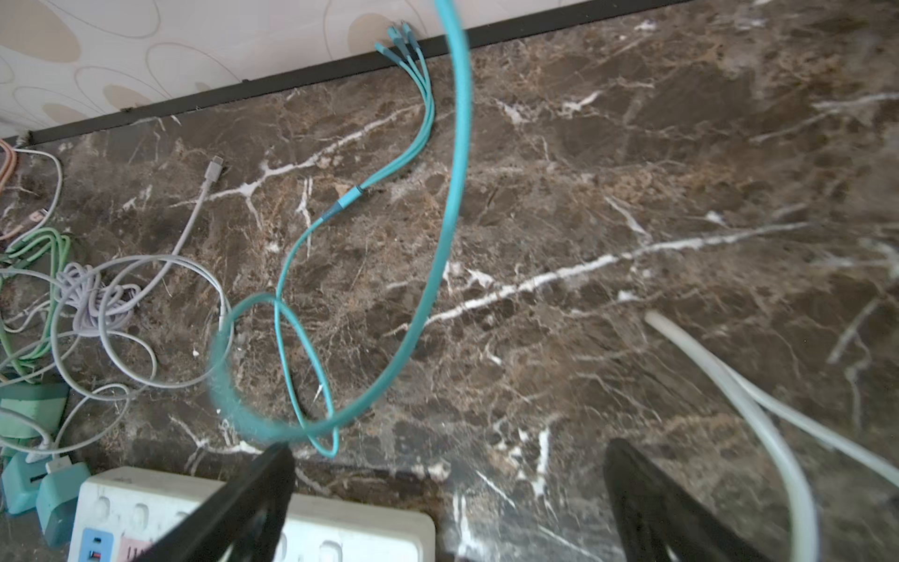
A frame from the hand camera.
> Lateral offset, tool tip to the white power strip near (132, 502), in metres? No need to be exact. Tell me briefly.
Taken left-right from the claw, the white power strip near (132, 502) is located 0.24 metres left.
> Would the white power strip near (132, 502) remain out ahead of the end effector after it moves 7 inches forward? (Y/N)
N
